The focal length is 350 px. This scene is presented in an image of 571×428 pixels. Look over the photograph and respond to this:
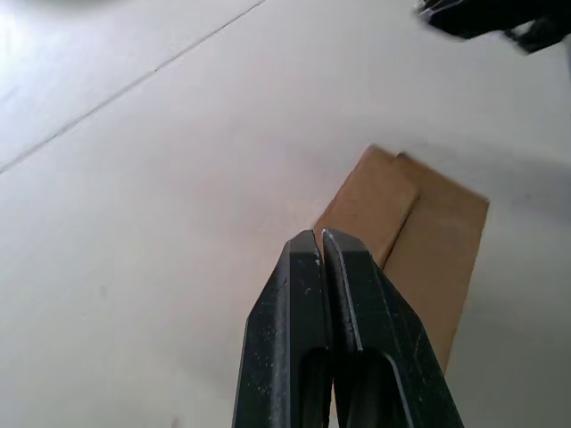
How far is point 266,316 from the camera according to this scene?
6.4cm

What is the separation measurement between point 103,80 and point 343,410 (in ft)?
0.856

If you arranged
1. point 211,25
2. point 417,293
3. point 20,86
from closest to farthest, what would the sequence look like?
point 417,293
point 20,86
point 211,25

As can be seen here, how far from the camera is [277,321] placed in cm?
6.2

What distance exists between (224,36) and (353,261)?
31.5 centimetres

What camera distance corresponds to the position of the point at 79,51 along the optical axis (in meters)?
0.255

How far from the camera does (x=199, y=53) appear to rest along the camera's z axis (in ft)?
0.988

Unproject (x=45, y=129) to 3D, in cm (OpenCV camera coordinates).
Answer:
(-14.3, -5.0, 20.6)

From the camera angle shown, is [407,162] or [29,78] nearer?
[407,162]

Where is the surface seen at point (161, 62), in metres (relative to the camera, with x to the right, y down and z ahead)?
(-0.096, -0.116, 0.269)

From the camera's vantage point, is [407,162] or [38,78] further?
[38,78]

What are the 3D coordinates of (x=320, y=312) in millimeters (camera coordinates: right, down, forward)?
(6, 17, 61)

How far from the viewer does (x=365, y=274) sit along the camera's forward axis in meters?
0.068

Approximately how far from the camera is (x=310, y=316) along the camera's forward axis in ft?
0.199

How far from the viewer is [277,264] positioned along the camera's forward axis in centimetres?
7.7

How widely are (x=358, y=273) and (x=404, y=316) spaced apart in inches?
0.45

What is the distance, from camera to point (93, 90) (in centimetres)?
23.5

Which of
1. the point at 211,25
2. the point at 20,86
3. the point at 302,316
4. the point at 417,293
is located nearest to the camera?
the point at 302,316

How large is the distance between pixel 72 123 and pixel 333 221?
0.617ft

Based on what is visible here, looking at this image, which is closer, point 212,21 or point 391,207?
point 391,207

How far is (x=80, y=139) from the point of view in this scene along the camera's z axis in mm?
223

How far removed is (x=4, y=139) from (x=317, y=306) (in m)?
0.219

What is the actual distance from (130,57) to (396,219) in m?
0.240
